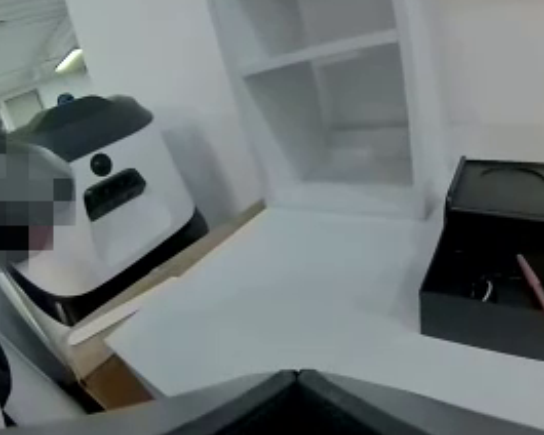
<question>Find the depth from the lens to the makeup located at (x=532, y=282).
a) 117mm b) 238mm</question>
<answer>b</answer>
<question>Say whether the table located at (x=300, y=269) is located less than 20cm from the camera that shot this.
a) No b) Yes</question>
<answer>a</answer>
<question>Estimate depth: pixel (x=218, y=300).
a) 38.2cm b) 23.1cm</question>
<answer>a</answer>
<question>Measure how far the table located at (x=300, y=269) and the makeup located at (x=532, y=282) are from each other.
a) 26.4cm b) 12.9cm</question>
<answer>a</answer>
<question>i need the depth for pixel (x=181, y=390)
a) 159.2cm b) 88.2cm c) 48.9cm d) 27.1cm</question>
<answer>d</answer>
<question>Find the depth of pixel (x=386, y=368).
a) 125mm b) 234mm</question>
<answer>b</answer>
